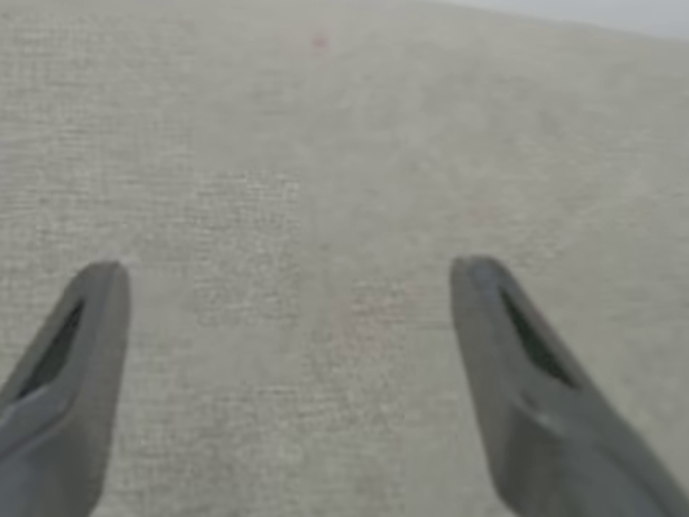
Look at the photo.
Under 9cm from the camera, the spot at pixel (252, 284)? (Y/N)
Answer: N
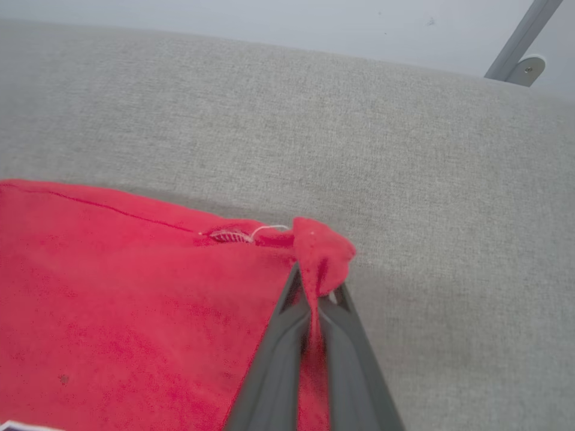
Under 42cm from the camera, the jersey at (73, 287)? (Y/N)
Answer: Y
